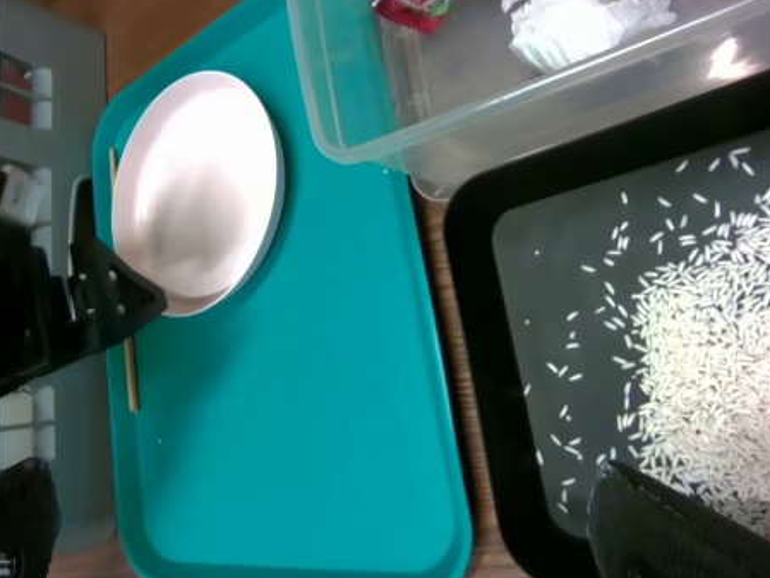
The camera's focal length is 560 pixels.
gap between jaw tips and the chopstick at 132,385? I need it in cm. Format: JSON
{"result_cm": 40.6}
Looking at this frame, should the TCP go left to align with the red wrapper at 412,11? Format: JSON
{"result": false}
